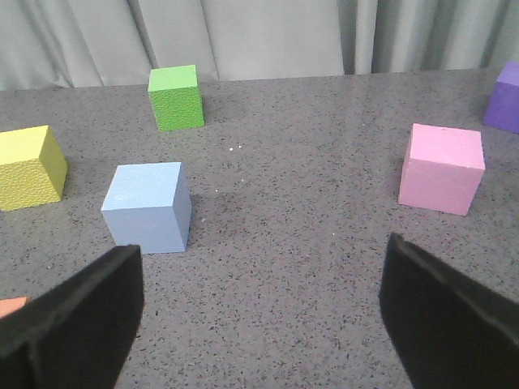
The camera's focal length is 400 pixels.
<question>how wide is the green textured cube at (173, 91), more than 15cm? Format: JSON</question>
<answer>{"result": false}</answer>
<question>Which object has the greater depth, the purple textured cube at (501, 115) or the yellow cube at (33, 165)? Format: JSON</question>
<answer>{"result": "purple textured cube"}</answer>
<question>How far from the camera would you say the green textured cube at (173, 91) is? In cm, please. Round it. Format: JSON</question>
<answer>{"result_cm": 50}</answer>
